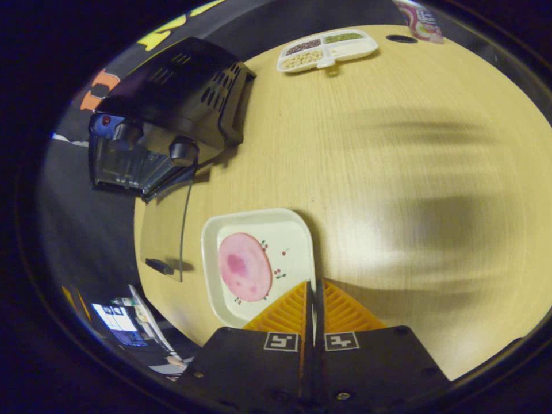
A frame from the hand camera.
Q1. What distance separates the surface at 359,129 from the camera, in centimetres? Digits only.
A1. 14

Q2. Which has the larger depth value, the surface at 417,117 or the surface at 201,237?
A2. surface at 201,237

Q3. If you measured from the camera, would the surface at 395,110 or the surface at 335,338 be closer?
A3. surface at 335,338

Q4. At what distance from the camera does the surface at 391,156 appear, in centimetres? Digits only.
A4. 12

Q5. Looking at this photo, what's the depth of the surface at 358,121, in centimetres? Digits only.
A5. 14

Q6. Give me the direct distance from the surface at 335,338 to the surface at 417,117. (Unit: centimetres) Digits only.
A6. 19

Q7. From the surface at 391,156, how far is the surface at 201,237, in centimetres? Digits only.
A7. 22

